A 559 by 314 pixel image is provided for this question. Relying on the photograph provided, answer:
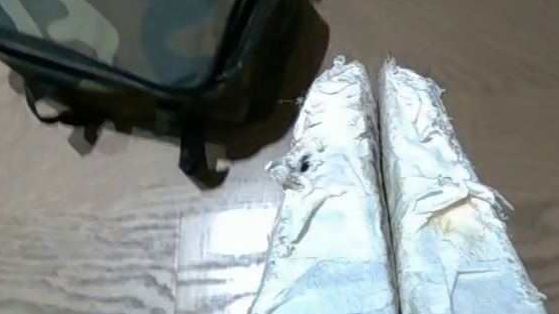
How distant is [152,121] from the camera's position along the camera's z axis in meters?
0.73

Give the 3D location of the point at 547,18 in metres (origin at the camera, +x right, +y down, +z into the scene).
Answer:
(0.318, -0.164, 0.742)

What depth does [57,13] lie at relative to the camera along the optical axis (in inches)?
24.55

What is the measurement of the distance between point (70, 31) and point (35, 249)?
0.26m

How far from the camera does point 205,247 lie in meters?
0.70

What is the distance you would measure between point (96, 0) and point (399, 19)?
35.2 cm

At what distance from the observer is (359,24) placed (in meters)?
0.78

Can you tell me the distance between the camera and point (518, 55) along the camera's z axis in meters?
0.73

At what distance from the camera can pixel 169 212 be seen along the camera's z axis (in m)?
0.72

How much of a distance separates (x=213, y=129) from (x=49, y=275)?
0.776 ft

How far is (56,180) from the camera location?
75.2cm

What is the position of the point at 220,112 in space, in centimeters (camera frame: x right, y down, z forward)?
(-6.1, -4.7, 68.0)

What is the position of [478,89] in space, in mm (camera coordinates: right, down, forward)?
(228, -77, 726)

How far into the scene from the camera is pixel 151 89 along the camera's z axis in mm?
605

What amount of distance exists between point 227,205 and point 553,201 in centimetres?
35.0

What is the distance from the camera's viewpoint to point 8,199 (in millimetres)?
751

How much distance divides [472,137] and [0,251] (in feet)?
1.76

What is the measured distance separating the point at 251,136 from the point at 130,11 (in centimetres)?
20.1
